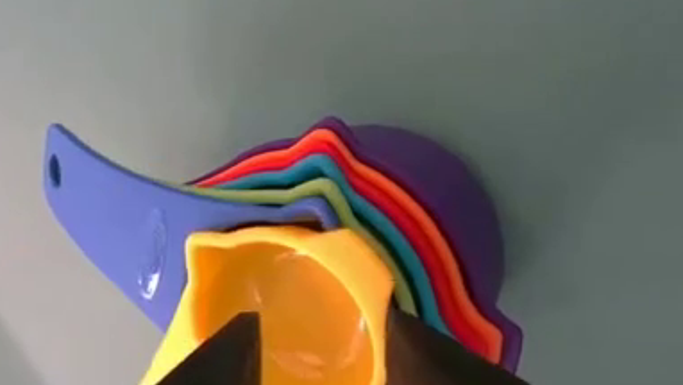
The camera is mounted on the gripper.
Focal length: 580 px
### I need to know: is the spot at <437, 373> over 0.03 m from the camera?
yes

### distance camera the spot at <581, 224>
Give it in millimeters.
Depth: 168 mm.

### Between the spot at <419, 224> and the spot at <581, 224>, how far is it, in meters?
Best guess: 0.064 m.

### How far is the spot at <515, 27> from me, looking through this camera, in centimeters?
Estimated at 16.2 cm.

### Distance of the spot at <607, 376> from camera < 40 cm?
yes

